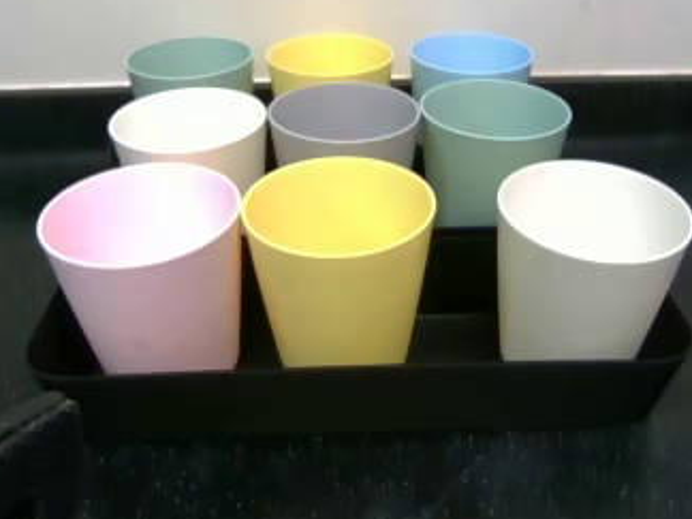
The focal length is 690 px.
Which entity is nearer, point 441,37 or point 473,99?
point 473,99

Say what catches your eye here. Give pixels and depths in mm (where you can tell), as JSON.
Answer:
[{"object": "yellow cup", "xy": [338, 257], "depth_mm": 244}, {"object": "white cup", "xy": [592, 261]}, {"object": "pink cup", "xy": [142, 268], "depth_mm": 241}, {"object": "tray", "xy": [357, 398], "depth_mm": 275}]

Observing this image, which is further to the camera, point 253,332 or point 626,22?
point 626,22

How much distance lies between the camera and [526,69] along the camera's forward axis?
406mm

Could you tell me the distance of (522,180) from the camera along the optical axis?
0.29 m

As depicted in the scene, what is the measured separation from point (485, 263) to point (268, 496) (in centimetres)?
14.7

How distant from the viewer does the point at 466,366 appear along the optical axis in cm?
26.4

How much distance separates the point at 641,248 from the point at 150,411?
0.689 ft

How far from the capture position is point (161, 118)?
1.177ft

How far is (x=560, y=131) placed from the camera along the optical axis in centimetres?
32.8

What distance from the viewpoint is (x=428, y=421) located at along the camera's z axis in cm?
28.6

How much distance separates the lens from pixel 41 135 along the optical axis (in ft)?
1.61

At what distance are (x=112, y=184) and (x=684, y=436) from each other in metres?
0.26

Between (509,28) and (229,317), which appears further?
(509,28)

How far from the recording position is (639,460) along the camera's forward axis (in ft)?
0.90

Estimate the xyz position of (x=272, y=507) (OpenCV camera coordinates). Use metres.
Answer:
(-0.027, 0.093, 0.264)

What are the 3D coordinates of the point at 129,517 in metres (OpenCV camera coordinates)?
(-0.080, 0.095, 0.262)

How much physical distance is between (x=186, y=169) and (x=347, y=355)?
10.2cm
